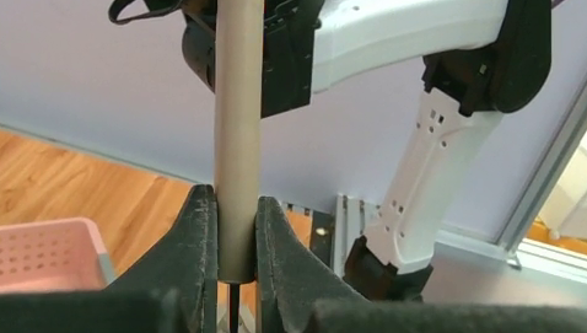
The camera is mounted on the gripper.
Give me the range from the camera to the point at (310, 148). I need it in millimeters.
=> Close to 914 mm.
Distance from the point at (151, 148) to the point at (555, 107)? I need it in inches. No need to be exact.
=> That's roughly 26 in.
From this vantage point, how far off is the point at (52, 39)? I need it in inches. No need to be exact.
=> 34 in from the camera.
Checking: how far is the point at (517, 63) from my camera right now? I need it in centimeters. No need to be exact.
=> Somewhere near 43 cm.
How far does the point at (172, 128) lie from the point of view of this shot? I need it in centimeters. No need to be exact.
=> 92 cm or so.
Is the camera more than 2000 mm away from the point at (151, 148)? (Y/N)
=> N
